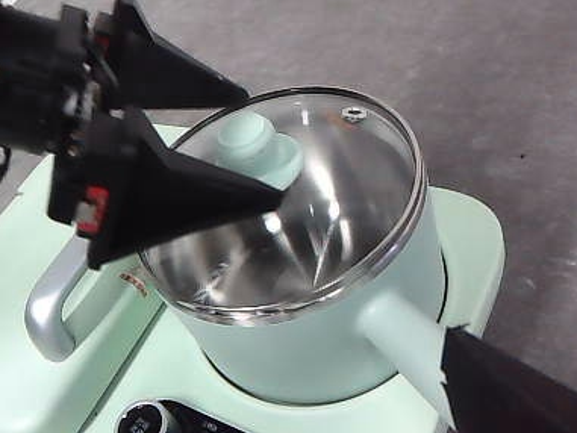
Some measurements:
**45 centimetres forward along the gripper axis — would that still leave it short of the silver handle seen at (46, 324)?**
No.

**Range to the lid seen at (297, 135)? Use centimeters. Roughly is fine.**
About 37 centimetres.

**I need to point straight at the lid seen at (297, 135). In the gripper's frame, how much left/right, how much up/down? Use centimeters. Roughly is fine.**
Right 6 centimetres, then down 4 centimetres.

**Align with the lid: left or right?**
Right.

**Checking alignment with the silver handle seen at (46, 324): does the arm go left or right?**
Left.

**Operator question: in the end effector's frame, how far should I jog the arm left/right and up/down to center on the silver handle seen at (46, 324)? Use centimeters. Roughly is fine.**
Left 9 centimetres, then down 14 centimetres.

